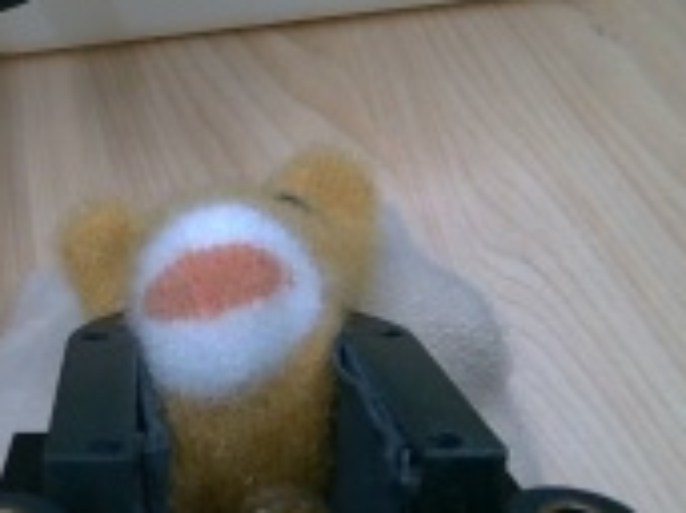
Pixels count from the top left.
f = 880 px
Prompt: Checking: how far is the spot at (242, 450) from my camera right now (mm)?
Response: 77 millimetres

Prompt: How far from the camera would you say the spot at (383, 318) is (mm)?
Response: 95 millimetres

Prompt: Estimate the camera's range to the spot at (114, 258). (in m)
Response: 0.088 metres

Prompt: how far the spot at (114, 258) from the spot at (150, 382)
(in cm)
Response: 1.6 centimetres

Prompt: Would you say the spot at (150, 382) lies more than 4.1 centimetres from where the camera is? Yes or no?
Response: Yes

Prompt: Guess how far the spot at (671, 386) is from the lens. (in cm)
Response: 24.8 centimetres

